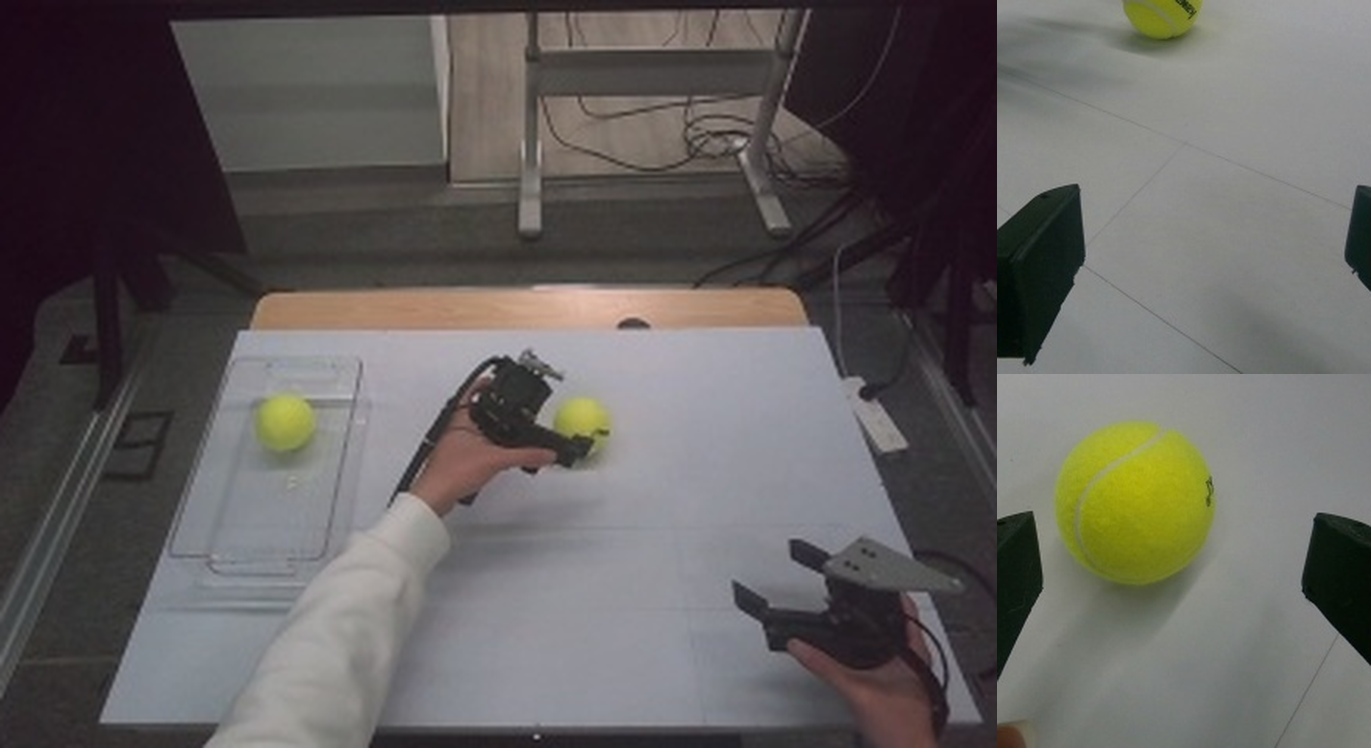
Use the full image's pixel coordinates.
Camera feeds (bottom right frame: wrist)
(1) Quick one: depth of the ball located at x=1134, y=503? Use a full sentence.
Solution: The camera is separated from the ball located at x=1134, y=503 by 11.2 centimeters.
(2) I'm about to grab the ball located at x=1134, y=503. How wide is it? Use a full sentence.
Solution: The true width of the ball located at x=1134, y=503 is 6.0 centimeters.
